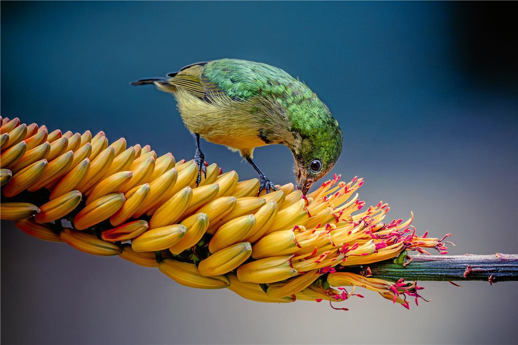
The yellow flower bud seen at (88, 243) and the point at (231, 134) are 11 cm apart.
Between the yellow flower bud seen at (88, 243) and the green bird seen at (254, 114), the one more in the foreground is the yellow flower bud.
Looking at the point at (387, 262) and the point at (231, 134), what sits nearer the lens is the point at (387, 262).
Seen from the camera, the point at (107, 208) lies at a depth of 22 cm.
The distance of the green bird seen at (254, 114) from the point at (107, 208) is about 11 cm.
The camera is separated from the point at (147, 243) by 22 cm.
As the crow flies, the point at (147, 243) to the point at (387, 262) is 8 cm.
